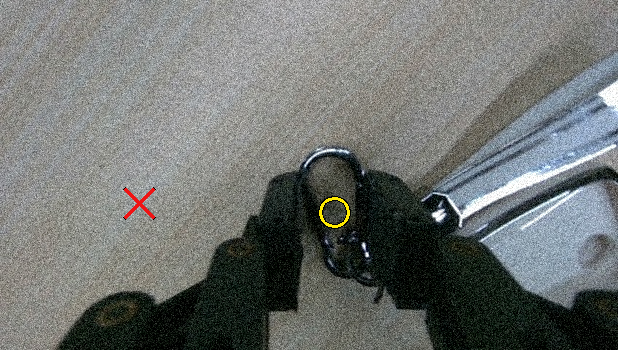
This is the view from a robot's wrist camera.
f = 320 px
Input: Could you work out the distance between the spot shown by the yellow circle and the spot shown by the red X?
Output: The vector from the spot shown by the yellow circle to the spot shown by the red X has a length of 6.9 centimetres.
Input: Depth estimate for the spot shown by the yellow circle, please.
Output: In this image, the depth of the spot shown by the yellow circle is roughly 10.2 centimetres.
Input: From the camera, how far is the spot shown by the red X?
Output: From the lens, the spot shown by the red X is about 11.1 centimetres away.
